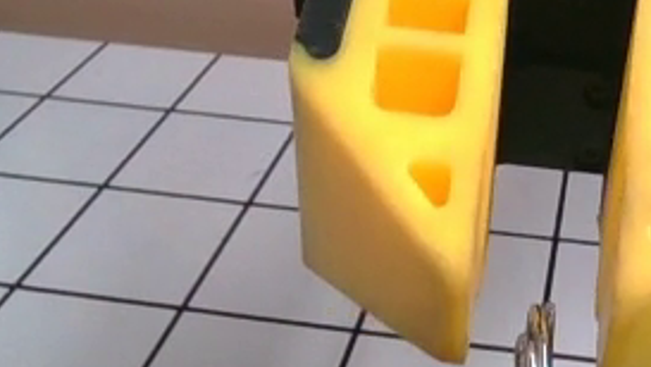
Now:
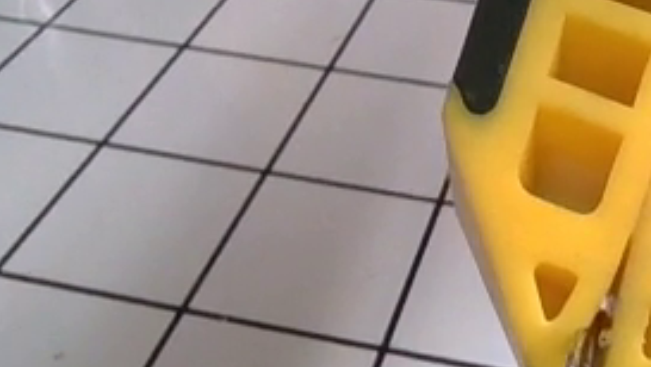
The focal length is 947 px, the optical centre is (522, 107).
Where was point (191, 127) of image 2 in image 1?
[107, 266]
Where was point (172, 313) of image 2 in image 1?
out of view
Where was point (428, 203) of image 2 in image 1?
[345, 333]
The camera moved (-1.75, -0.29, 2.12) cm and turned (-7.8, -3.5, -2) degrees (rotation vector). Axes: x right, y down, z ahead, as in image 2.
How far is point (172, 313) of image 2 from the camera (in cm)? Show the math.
Same point in image 1: out of view, so can't triangulate
Depth by eye ≈ 44.6 cm
